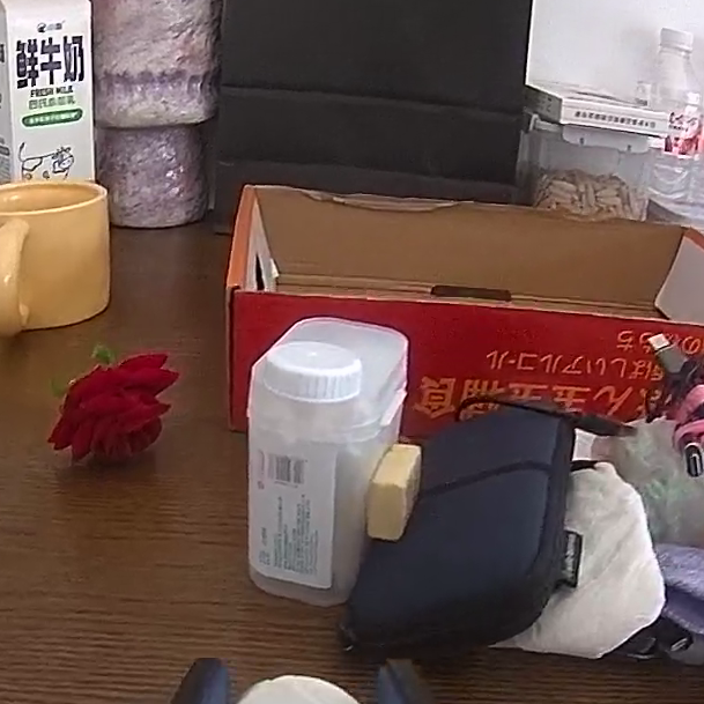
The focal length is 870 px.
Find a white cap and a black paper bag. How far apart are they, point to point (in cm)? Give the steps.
White cap: pixel (311, 371), depth ≈ 25.5 cm
Black paper bag: pixel (382, 32), depth ≈ 64.2 cm
Offset across the image ≈ 33.3 cm
Depth offset = 64.2 - 25.5 = 38.7 cm
Total distance = sqrt(offset across the image^2 + depth offset^2) = sqrt(33.3^2 + 38.7^2) = 51.1 cm
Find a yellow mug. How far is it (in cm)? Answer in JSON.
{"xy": [37, 254], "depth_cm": 48.7}
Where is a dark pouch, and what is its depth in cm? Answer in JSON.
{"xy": [468, 547], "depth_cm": 26.9}
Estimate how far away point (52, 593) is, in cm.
29.9
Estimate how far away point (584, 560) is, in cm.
27.4
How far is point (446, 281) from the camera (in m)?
0.603
